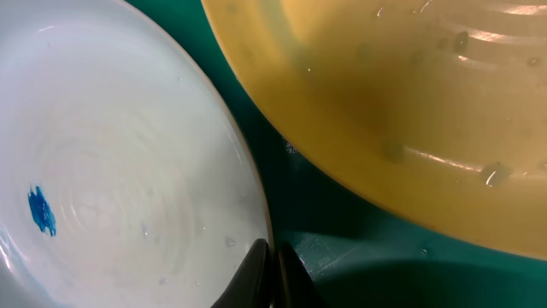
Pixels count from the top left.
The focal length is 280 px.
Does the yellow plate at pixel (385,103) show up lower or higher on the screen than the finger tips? higher
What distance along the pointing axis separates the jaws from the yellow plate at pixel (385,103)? 1.2 centimeters
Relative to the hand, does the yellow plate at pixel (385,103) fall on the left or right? right
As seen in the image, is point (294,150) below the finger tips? no
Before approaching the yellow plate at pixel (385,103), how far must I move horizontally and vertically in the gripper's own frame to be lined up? right by 3.5 centimeters, up by 5.0 centimeters
